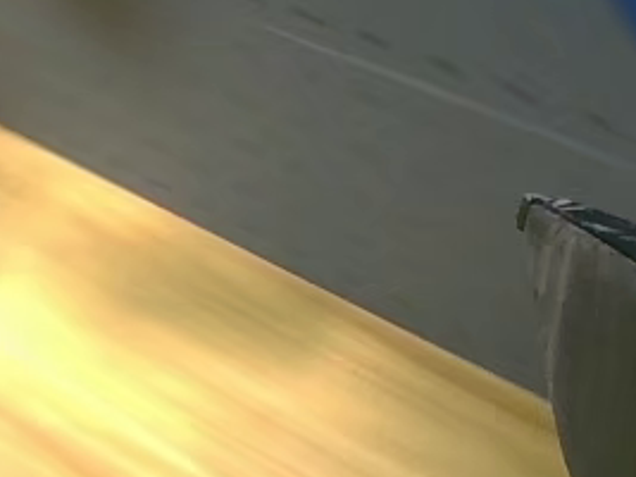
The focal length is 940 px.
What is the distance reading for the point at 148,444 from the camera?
0.360 metres

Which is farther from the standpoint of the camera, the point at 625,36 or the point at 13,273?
the point at 13,273

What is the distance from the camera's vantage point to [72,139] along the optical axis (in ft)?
1.452

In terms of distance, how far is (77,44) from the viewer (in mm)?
389

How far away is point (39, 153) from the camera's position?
0.467m

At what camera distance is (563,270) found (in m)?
0.121

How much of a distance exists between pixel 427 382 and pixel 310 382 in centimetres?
4.5

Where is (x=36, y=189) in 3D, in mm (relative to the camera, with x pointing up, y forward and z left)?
(23, 449, 138)

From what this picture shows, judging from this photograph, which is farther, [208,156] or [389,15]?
[208,156]

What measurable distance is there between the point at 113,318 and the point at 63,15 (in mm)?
131

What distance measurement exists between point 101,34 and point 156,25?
1.37 inches

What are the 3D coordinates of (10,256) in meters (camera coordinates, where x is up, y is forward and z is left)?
(-0.009, 0.421, 0.142)

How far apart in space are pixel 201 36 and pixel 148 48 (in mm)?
31

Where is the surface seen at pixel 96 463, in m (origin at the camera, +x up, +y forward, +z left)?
(-0.085, 0.355, 0.084)

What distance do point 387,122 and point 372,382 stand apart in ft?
0.361

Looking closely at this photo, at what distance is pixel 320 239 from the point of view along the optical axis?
0.390 metres

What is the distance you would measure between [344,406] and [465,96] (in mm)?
135

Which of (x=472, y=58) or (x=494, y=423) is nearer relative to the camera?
(x=472, y=58)

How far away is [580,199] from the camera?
12.02 inches

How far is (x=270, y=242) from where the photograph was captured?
410mm

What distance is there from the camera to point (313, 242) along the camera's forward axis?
15.51 inches
